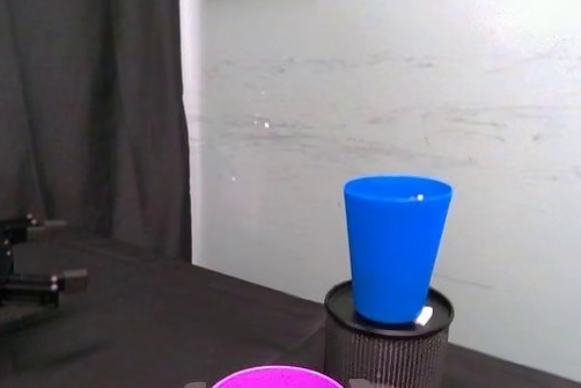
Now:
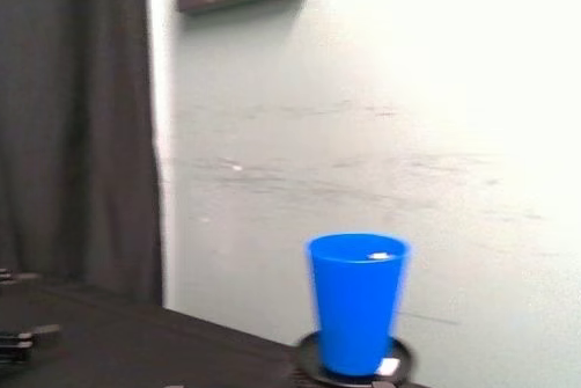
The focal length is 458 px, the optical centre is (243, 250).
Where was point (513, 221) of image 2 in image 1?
[559, 180]
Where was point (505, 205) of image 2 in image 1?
[551, 162]
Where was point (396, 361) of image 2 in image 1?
[432, 312]
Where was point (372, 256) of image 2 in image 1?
[412, 198]
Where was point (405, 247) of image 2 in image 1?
[450, 187]
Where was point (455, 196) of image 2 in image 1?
[496, 153]
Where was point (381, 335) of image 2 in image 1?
[421, 282]
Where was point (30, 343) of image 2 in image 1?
[58, 286]
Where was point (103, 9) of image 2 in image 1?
out of view
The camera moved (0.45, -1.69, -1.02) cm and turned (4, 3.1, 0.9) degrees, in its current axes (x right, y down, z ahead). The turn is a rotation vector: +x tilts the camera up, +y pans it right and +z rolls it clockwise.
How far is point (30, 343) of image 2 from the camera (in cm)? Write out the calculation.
Same point in image 1: (58, 286)
Lens distortion: small
With the camera's turn undone = (58, 286) rotated by (-4, -3.1, -0.9) degrees = (28, 323)
Shift in y = 323 - 343 = -20 px
Pixels from centre = 323 - 250 = 73 px
Depth = (focal length * move down - pixels from centre * move ahead) / shift = (458 * (-1.69) - 73 * (-1.02)) / (-20) = (-774.02 - (-74.46)) / (-20) = -699.56 / (-20) = 35.0 cm
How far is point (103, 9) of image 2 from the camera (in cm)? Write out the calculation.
Same point in image 1: out of view, so can't triangulate
Estimated depth ~ 85.3 cm
